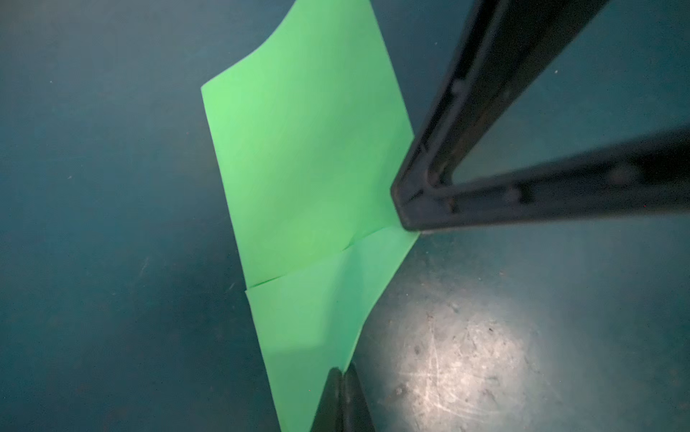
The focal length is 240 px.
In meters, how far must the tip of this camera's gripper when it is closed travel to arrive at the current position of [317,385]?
0.036

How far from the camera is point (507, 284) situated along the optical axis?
12.3cm

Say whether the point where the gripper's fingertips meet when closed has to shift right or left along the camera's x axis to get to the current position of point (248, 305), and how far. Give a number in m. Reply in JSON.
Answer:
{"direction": "left", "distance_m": 0.049}

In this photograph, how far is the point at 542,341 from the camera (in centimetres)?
11.8

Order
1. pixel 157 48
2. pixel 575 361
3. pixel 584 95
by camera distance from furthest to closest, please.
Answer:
pixel 157 48, pixel 584 95, pixel 575 361

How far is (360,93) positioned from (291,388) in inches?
6.09

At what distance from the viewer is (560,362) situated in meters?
0.116

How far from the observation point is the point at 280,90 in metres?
0.148

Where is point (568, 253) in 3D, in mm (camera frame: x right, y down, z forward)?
(117, 13, 124)

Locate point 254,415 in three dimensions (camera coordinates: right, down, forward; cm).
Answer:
(-4.3, 8.8, 12.0)

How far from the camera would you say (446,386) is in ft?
0.384

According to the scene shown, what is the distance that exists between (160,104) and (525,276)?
232 millimetres

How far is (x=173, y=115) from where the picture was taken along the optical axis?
152mm

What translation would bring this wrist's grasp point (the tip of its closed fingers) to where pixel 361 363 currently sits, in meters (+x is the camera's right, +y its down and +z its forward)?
(0.011, 0.013, 0.027)

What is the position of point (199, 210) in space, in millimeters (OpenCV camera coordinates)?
(-83, -8, 140)

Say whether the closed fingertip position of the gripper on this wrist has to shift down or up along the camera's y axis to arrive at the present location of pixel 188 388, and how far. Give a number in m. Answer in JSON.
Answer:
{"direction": "down", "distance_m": 0.027}

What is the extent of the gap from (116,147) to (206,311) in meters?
0.113

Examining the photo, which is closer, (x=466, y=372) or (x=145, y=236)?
(x=466, y=372)

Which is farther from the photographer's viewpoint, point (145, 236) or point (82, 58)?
point (82, 58)

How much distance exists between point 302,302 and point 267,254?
3.1cm

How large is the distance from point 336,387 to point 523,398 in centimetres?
9.9

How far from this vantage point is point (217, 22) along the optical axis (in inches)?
6.37

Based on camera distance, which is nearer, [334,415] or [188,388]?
[334,415]

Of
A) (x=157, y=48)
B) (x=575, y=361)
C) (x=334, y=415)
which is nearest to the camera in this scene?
(x=334, y=415)

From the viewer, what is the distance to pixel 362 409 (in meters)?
0.069

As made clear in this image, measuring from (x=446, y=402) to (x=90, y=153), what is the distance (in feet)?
0.796

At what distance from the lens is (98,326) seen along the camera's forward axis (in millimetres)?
132
